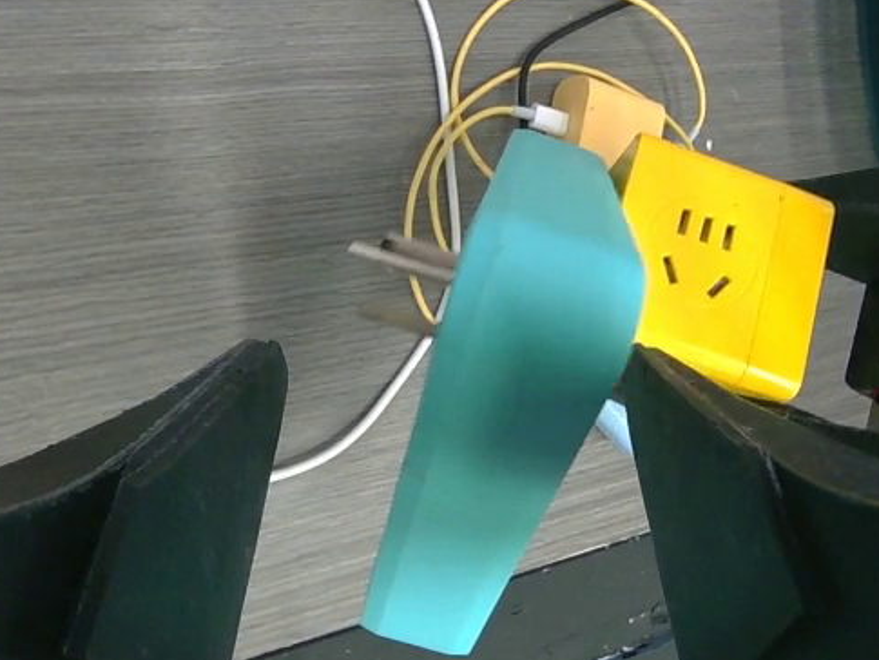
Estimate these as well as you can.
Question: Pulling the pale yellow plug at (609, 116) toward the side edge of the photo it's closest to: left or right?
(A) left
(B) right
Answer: (B) right

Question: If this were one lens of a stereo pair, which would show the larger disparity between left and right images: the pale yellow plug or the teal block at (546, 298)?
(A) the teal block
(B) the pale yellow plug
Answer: (A) the teal block

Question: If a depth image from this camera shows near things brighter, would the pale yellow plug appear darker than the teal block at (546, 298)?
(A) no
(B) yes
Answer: (B) yes

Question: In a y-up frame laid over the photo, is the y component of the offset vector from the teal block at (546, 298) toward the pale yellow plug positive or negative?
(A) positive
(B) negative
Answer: (A) positive

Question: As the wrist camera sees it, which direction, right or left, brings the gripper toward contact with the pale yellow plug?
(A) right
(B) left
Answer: (A) right

